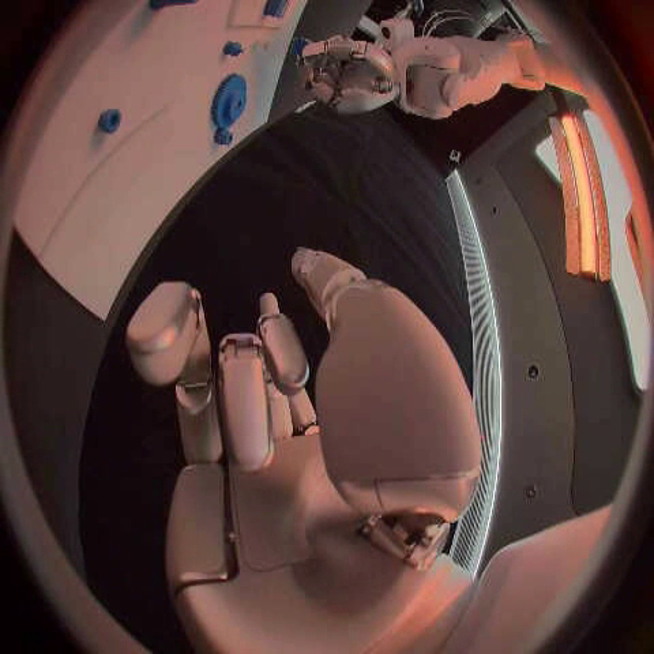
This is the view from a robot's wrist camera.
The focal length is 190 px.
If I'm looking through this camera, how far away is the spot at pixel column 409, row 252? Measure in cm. 102.9
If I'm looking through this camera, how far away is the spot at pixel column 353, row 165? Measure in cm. 95.9
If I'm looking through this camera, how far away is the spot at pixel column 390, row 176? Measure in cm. 115.0
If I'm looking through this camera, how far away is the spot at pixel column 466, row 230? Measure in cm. 155.4
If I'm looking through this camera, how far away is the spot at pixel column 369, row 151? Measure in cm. 110.6
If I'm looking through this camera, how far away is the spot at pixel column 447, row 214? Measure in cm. 159.1
